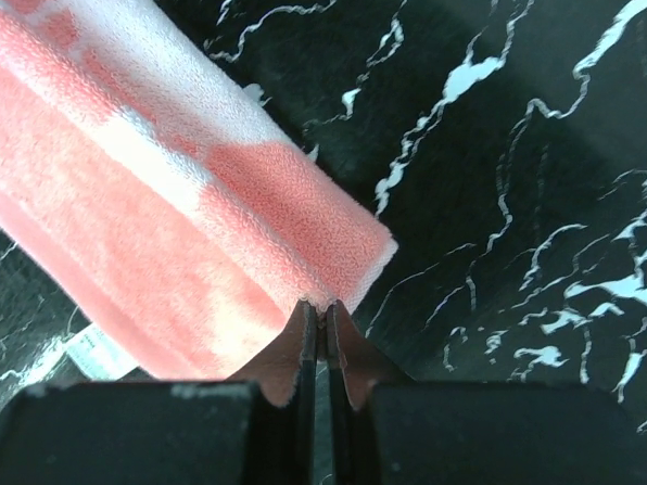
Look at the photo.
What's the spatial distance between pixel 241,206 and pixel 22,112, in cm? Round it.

14cm

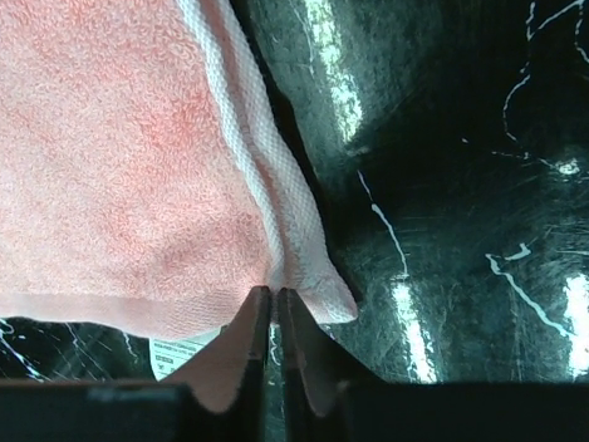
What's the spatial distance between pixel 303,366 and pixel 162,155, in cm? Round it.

8cm

